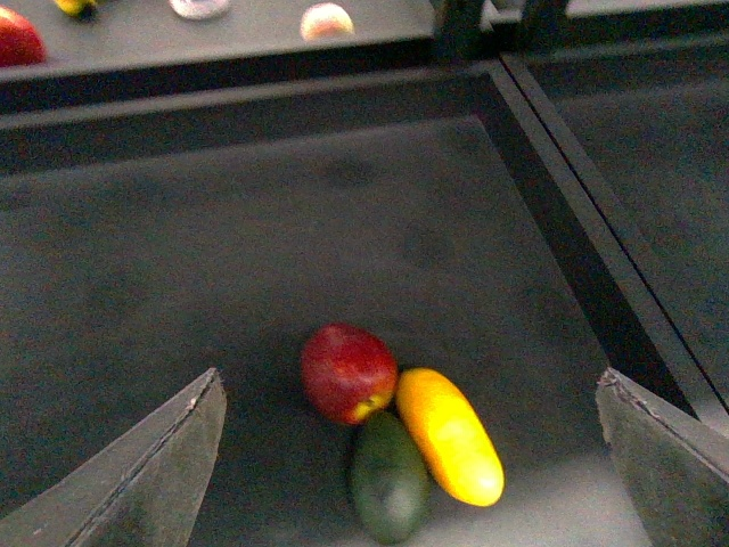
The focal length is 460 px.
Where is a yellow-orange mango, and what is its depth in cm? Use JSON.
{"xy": [450, 435], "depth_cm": 35.1}
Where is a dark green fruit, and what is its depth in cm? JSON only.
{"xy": [387, 474], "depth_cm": 33.6}
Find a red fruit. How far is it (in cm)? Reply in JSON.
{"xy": [347, 372], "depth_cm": 37.0}
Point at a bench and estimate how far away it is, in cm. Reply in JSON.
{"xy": [229, 262], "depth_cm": 51.4}
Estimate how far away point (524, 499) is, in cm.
37.3
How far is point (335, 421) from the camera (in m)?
0.382
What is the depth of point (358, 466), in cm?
35.1
